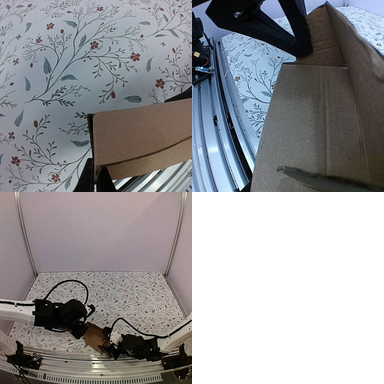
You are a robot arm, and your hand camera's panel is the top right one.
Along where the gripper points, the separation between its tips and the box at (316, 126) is 0.2 in.
